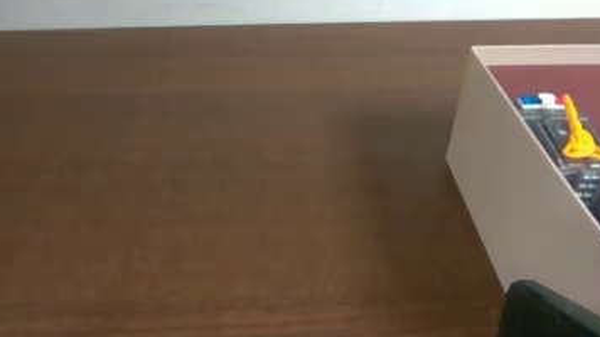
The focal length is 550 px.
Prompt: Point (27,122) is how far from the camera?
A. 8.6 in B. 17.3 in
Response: B

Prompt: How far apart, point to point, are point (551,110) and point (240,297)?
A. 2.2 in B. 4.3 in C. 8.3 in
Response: C

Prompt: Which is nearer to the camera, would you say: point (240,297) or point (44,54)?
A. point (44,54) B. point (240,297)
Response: B

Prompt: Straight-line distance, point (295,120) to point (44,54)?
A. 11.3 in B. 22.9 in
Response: A

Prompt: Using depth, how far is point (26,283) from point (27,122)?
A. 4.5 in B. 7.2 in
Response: B

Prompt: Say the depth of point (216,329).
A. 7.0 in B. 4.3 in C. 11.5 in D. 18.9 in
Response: C

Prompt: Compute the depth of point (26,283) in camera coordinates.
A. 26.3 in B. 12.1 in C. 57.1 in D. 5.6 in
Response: B

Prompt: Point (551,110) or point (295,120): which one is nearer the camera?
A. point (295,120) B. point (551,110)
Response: B

